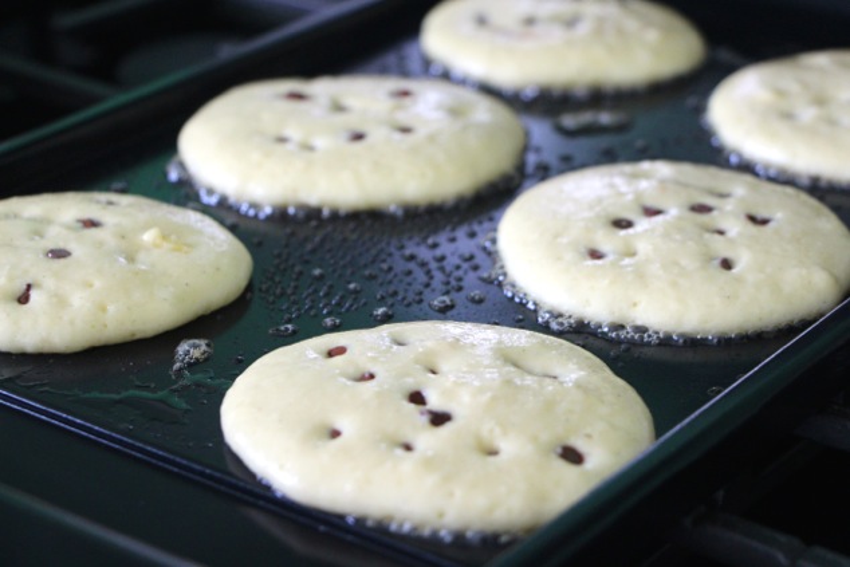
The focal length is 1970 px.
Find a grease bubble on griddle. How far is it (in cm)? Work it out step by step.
Location: (591, 121)
Edge pixels: (555, 123), (630, 118)
Span in pixels = √((630 − 555)² + (123 − 118)²) = 75 px
Real span ≈ 2.5 cm
Depth = focal length × real span ÷ span in pixels = 1970 × 2.5 ÷ 75 = 65.7 cm
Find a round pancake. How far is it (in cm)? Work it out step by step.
Location: (435, 426)
Edge pixels: (221, 418), (652, 430)
Span in pixels = √((652 − 221)² + (430 − 418)²) = 431 px
Real span ≈ 10.3 cm
Depth = focal length × real span ÷ span in pixels = 1970 × 10.3 ÷ 431 = 47.1 cm
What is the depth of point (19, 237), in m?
0.54
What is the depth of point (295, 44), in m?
0.69
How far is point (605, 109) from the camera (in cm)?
66.2
